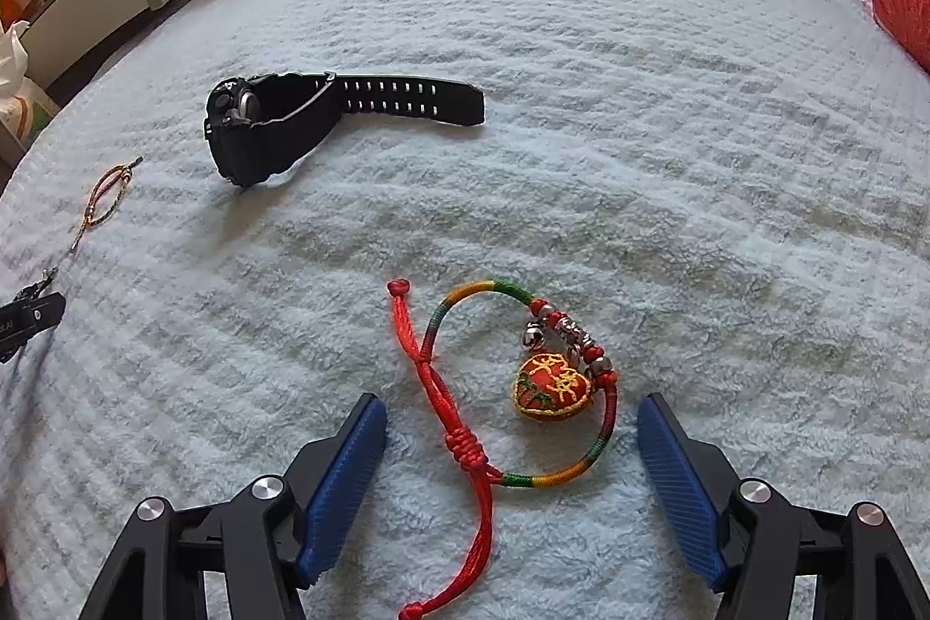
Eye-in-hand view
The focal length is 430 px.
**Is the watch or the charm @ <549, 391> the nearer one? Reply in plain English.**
That's the charm.

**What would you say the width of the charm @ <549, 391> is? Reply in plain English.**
Best guess: 1.8 cm.

